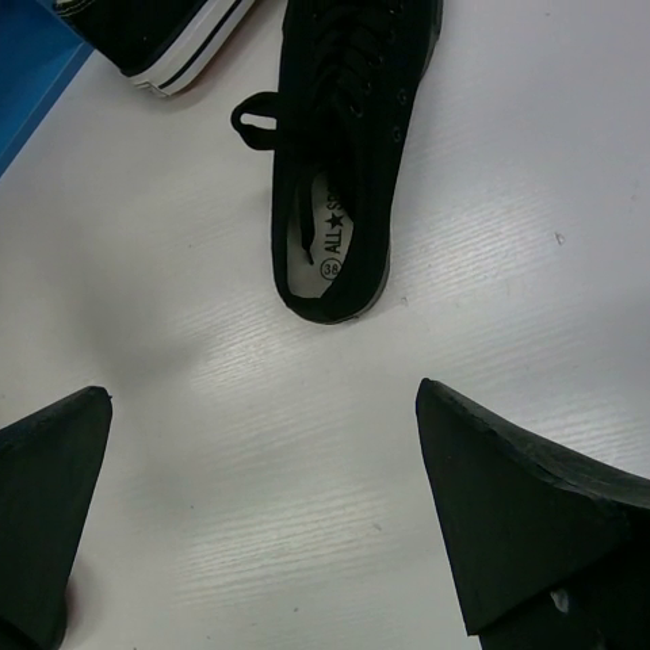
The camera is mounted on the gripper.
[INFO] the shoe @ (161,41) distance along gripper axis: 24.4 cm.
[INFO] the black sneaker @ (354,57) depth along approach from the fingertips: 19.3 cm.
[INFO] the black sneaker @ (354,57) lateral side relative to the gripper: Right.
